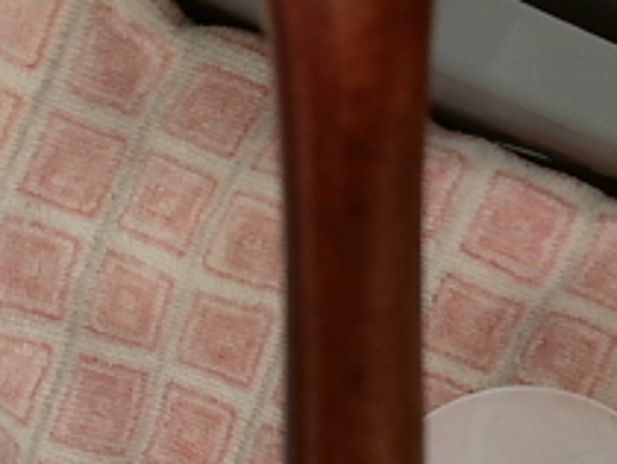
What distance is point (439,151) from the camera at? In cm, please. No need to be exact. 17 centimetres
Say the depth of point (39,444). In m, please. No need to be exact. 0.18 metres
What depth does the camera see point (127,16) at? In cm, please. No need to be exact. 17 centimetres
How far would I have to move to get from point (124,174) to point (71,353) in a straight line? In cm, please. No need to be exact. 4 centimetres
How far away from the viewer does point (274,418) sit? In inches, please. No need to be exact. 7 inches
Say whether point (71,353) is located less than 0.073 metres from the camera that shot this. No
